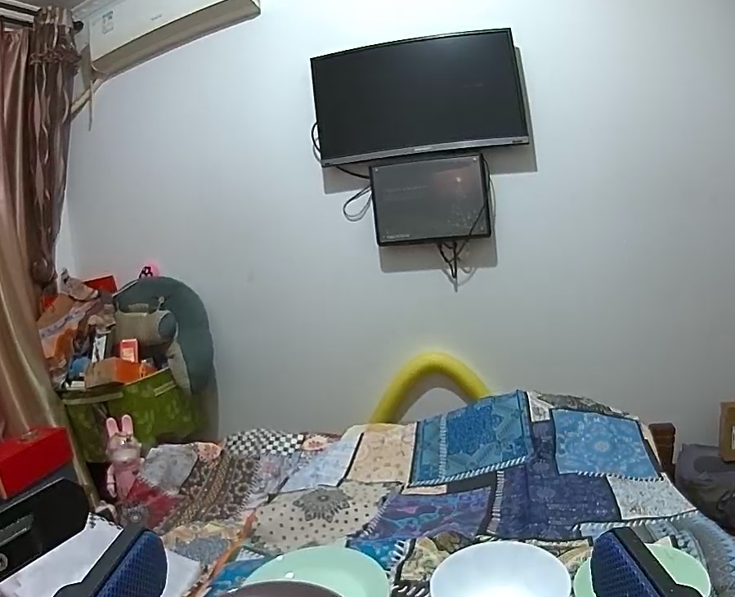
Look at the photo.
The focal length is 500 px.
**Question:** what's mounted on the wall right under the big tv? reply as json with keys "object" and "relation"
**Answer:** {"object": "smaller flat dark panel", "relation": "under the big tv"}

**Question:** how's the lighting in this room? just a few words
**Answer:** fairly even indoor light

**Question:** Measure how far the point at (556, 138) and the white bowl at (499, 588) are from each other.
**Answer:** 1560 millimetres

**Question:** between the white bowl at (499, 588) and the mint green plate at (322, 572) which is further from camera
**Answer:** the mint green plate

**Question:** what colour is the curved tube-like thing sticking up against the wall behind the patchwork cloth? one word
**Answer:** yellow

